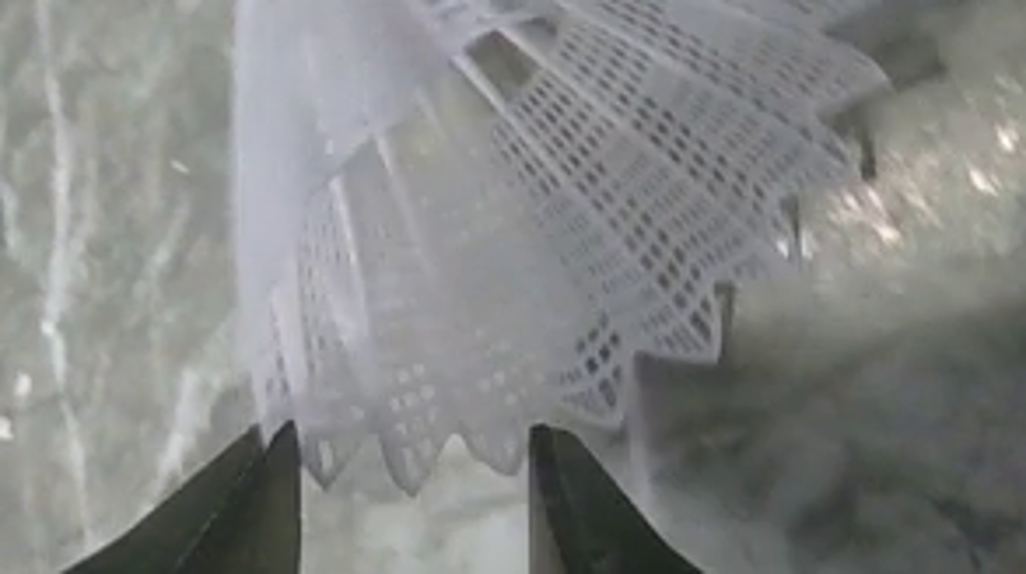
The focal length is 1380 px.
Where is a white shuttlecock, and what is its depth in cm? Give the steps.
Location: (541, 99)
Endpoints: (236, 144), (867, 57)
Span in pixels = sqrt((867 - 236)**2 + (144 - 57)**2) = 637 px
Actual span ~ 6.6 cm
Depth = focal length * actual span / span in pixels = 1380 * 6.6 / 637 = 14.3 cm
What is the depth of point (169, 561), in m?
0.103
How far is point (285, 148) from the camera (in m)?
0.141
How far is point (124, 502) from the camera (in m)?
0.216
